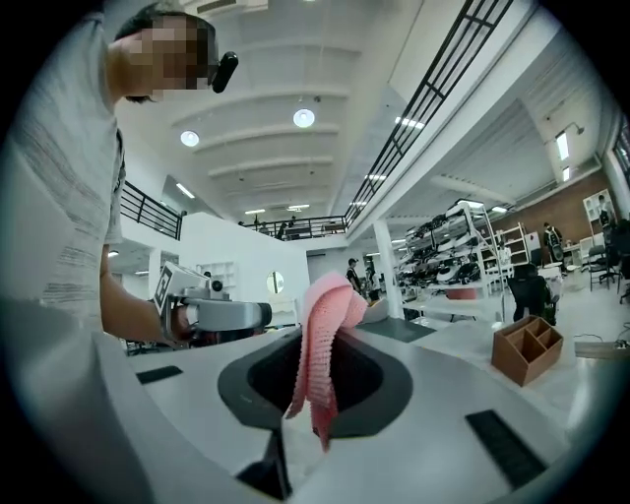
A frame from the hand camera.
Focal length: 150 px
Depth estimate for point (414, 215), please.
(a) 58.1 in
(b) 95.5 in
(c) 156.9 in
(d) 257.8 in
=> (c) 156.9 in
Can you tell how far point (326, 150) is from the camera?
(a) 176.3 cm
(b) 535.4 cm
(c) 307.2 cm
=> (b) 535.4 cm
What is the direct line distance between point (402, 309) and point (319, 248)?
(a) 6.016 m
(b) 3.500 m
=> (b) 3.500 m
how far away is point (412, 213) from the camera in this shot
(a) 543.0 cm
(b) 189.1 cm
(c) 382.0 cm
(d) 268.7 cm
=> (c) 382.0 cm
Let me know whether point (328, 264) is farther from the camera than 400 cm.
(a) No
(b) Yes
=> (b) Yes
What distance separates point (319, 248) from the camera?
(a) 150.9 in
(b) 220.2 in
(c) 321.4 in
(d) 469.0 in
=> (b) 220.2 in
